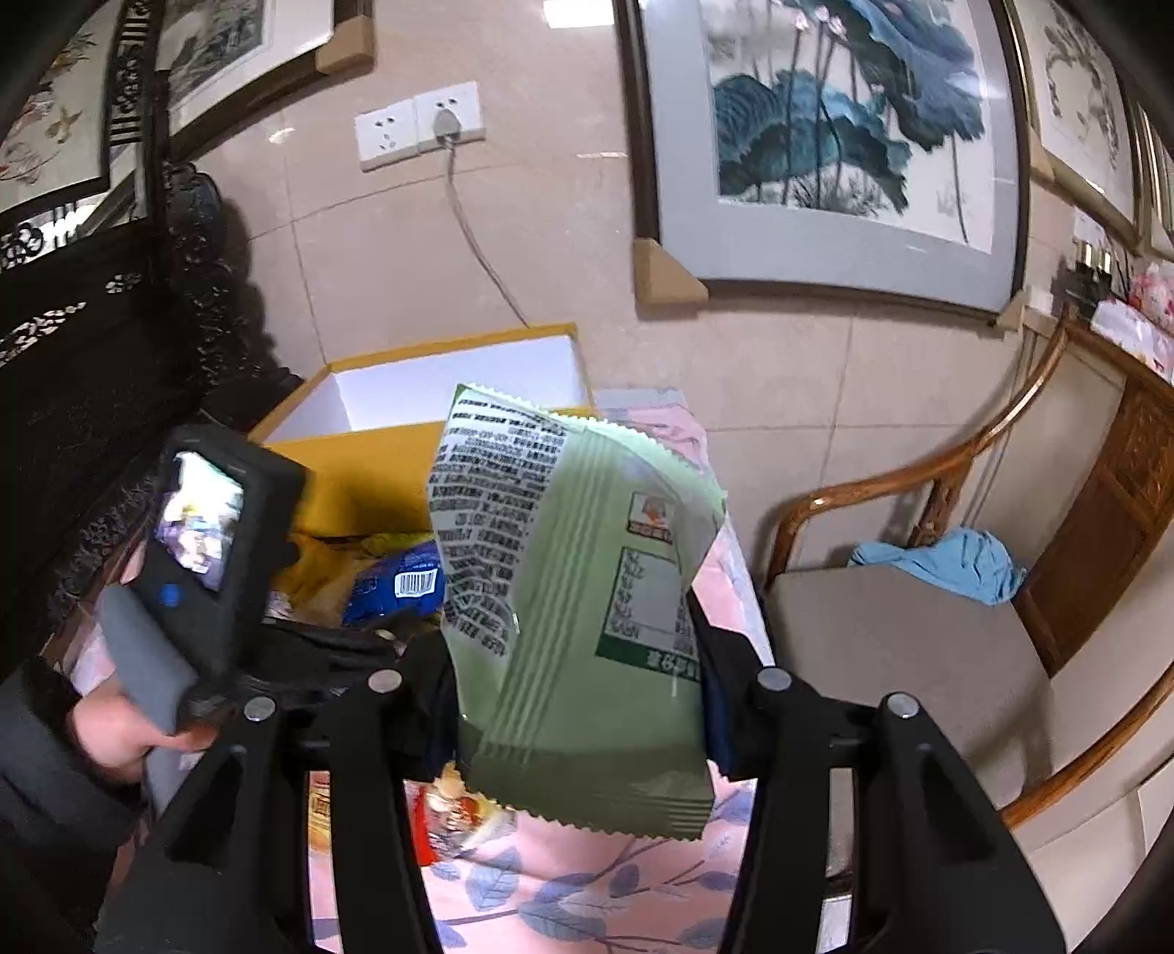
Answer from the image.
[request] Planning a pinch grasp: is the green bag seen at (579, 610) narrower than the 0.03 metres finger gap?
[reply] No.
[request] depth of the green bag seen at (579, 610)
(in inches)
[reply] 3.4 inches from the camera.
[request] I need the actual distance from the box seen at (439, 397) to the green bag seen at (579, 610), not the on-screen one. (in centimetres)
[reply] Around 50.2 centimetres.
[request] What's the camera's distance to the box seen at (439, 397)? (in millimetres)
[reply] Estimated at 537 millimetres.
